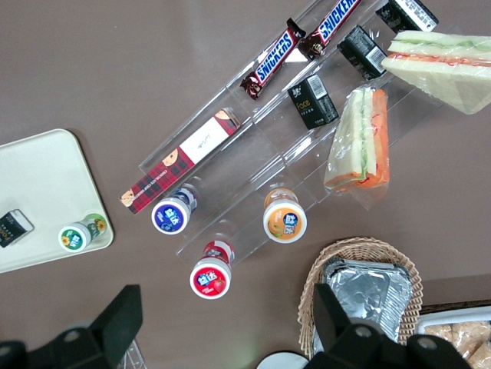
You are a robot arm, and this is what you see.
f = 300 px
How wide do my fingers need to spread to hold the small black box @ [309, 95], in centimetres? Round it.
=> 5 cm wide.
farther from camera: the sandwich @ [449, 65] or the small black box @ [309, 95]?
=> The small black box, I'd say.
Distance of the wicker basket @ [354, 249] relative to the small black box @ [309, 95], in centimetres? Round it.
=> Around 31 cm.
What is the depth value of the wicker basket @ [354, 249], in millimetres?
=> Roughly 569 mm.
